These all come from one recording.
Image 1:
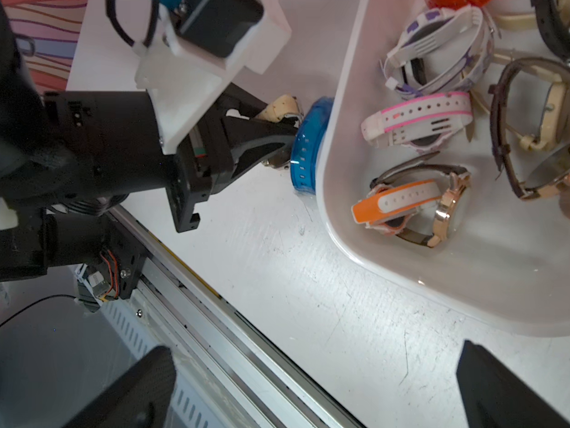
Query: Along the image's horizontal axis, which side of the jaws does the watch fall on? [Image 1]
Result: right
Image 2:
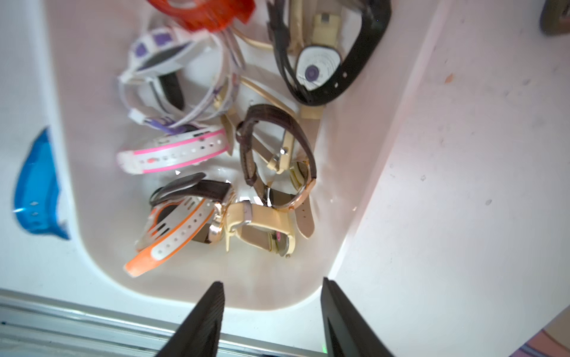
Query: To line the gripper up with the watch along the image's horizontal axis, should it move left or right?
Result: left
